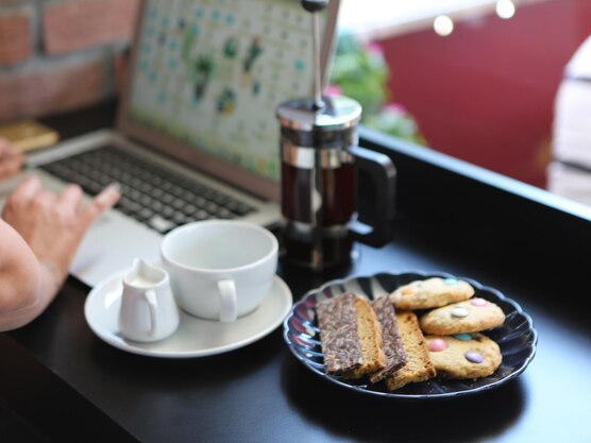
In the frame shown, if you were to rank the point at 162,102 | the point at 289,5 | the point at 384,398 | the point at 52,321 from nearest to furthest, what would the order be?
the point at 384,398 < the point at 52,321 < the point at 289,5 < the point at 162,102

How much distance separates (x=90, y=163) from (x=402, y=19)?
3.95 ft

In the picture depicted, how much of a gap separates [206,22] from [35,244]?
451 millimetres

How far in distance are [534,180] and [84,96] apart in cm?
103

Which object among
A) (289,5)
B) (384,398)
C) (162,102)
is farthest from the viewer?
(162,102)

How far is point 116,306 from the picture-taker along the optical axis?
2.88 feet

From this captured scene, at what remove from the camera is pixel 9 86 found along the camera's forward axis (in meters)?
1.44

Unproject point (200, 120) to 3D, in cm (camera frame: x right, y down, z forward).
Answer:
(-14, -15, 121)

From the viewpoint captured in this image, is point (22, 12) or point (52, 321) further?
point (22, 12)

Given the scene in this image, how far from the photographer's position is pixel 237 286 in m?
0.82

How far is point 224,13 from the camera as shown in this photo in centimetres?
117

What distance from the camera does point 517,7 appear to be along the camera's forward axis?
2177mm

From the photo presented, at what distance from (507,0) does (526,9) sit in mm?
74

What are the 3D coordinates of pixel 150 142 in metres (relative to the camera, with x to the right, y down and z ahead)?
(-0.23, -0.12, 1.29)

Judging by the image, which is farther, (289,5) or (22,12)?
(22,12)

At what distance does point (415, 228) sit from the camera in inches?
42.3

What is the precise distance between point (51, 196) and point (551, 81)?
1419mm

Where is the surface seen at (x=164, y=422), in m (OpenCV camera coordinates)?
(-0.12, 0.18, 0.73)

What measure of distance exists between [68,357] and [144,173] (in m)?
0.44

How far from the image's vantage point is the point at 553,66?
2021 millimetres

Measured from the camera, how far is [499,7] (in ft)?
7.29

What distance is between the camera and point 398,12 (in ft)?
7.28

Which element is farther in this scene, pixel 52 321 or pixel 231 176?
pixel 231 176
